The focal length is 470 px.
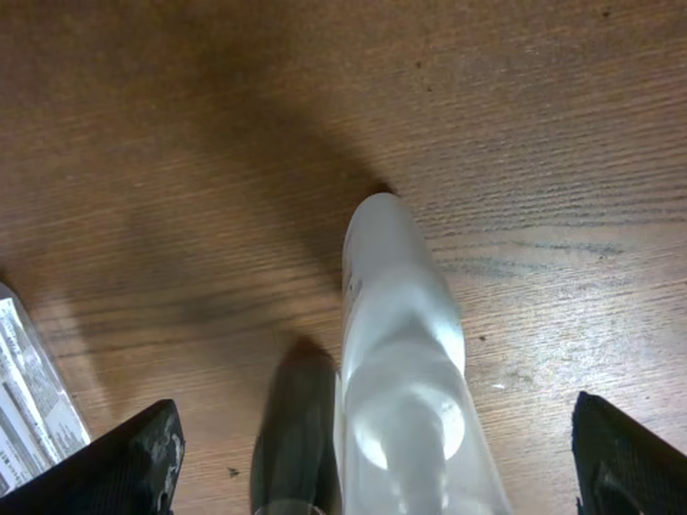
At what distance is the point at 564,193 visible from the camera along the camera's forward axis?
0.20 metres

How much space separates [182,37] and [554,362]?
0.22 metres

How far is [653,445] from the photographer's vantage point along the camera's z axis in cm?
6.9

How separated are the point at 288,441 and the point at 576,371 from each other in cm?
14.9

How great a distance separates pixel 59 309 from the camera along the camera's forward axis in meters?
0.22

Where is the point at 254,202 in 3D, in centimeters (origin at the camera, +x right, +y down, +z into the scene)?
(-3.8, -2.3, 19.9)

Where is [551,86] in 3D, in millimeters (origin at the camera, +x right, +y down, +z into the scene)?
(83, -68, 180)

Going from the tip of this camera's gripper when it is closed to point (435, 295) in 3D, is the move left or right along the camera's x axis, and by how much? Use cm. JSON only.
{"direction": "right", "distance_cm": 1.9}

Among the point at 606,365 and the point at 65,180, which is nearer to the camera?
the point at 65,180

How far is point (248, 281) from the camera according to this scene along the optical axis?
0.697 feet

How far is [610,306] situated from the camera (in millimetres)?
214

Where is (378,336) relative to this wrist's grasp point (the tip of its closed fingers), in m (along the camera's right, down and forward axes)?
(0.005, -0.016, 0.016)

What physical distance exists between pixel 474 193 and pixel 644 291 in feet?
0.32

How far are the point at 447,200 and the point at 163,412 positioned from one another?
14.4cm

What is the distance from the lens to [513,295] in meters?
0.21

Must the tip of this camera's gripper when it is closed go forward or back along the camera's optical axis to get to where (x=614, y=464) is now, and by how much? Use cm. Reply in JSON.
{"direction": "back", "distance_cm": 1.9}

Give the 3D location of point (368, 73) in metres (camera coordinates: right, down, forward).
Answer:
(0.010, -0.072, 0.180)

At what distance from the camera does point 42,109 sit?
18.6 cm

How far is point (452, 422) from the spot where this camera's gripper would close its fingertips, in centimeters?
2.0

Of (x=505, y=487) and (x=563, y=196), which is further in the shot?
(x=505, y=487)

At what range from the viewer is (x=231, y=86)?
7.17 inches

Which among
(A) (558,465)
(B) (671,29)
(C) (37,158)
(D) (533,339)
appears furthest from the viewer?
(A) (558,465)

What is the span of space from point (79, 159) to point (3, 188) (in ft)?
0.12

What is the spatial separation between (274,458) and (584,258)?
157 mm

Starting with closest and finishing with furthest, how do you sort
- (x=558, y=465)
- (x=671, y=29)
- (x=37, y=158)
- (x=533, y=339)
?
(x=671, y=29) < (x=37, y=158) < (x=533, y=339) < (x=558, y=465)

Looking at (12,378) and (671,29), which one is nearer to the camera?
(671,29)

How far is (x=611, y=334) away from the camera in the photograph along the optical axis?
0.22 meters
